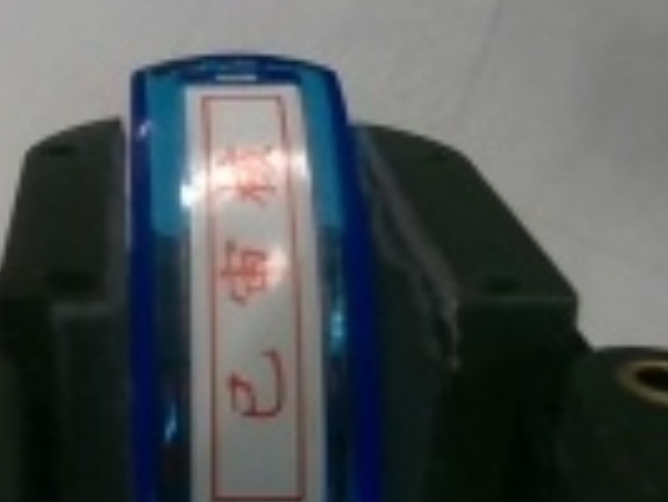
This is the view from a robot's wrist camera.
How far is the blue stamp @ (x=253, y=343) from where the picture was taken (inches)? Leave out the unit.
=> 3.9
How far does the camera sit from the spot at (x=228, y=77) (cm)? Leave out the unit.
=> 11.2
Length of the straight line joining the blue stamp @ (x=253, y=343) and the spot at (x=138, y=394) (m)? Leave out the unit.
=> 0.011
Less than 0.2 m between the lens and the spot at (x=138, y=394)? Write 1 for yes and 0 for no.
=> 1
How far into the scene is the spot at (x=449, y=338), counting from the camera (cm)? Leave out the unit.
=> 8.7
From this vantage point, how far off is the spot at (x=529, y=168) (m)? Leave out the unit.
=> 0.360
